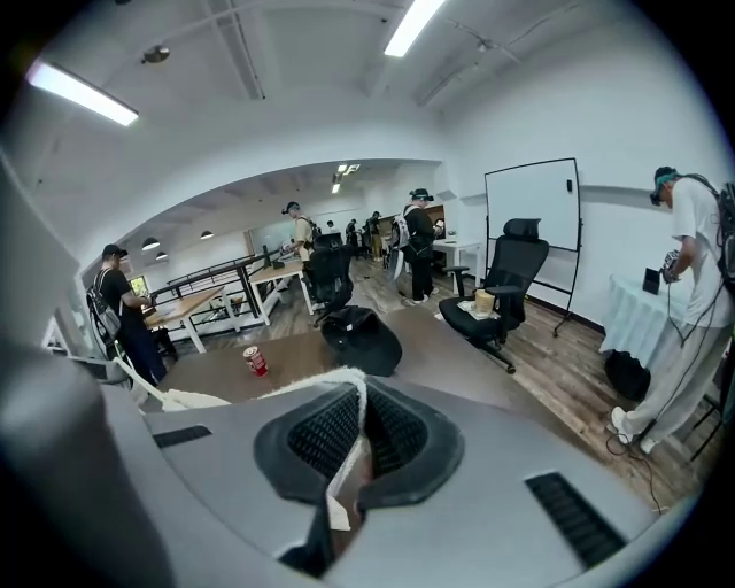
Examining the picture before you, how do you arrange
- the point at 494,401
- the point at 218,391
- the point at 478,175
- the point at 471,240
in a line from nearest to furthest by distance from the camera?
the point at 494,401 < the point at 218,391 < the point at 478,175 < the point at 471,240

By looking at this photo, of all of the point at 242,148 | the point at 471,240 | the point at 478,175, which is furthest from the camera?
the point at 471,240

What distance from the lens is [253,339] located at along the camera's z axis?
2.05 m

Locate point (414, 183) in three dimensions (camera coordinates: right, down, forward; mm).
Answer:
(1137, -2509, 3606)

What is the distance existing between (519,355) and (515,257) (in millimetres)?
850

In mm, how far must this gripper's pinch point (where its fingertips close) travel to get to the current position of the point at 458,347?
490

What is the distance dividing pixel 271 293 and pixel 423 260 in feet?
10.31

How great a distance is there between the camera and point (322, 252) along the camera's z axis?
1.73 m

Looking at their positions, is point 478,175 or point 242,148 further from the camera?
point 478,175

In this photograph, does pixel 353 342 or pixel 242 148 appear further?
pixel 242 148

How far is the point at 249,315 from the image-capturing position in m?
2.56

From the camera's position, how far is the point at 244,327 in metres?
2.31

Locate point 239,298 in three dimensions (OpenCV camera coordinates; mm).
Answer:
(-2219, 141, 2654)

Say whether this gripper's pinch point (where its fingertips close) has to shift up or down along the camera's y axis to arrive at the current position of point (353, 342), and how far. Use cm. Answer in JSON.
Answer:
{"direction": "down", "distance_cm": 12.5}

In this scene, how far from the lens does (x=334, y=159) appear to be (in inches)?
79.06

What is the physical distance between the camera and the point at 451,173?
7.797 ft

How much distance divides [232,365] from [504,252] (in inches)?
72.78

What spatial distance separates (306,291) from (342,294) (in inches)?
29.34

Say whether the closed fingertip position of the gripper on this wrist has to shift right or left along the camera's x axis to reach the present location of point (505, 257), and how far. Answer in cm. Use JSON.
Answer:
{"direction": "right", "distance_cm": 112.9}

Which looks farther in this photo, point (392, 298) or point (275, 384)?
point (392, 298)

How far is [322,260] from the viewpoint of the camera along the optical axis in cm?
178.2

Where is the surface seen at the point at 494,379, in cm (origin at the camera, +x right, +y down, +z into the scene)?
(31.7, 22.1, 34.0)

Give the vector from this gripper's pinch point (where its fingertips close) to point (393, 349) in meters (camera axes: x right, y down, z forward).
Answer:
(0.081, 0.107, 0.339)

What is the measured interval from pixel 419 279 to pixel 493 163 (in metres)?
1.92

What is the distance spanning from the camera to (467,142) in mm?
1881

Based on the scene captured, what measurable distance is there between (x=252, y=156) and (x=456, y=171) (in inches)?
120.57

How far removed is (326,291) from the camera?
1980 millimetres
